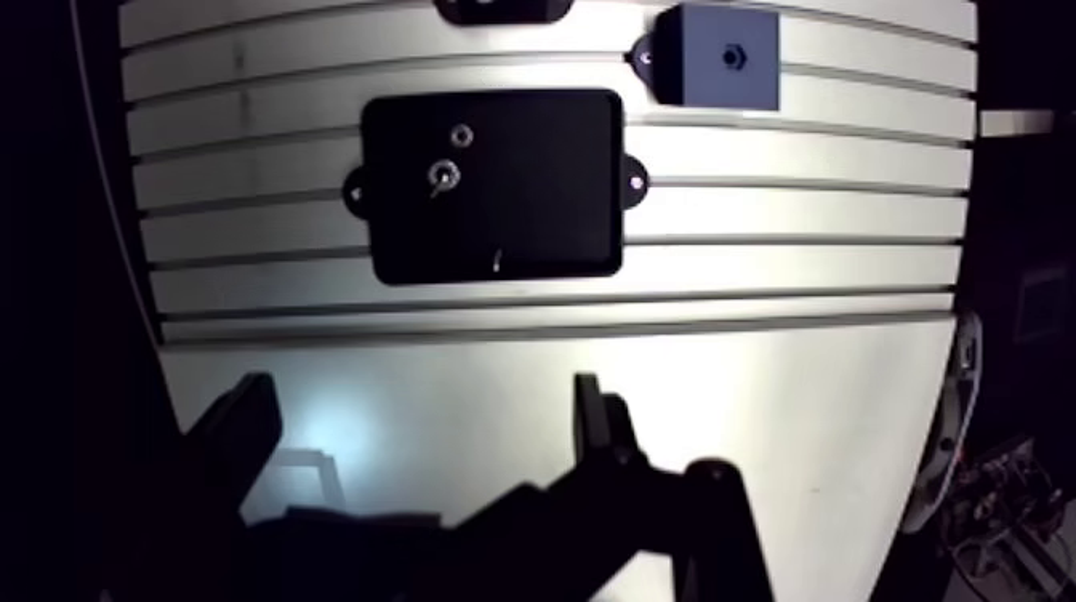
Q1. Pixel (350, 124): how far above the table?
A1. 0.0 cm

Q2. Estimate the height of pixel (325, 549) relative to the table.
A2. 40.8 cm

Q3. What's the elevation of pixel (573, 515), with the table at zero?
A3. 40.2 cm

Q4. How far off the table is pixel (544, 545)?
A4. 40.8 cm

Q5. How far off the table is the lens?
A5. 48.7 cm

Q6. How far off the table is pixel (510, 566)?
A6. 41.5 cm

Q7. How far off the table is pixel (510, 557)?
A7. 41.4 cm

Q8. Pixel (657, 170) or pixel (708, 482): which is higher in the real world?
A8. Pixel (708, 482)

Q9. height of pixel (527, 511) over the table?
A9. 40.2 cm

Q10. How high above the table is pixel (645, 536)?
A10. 38.7 cm

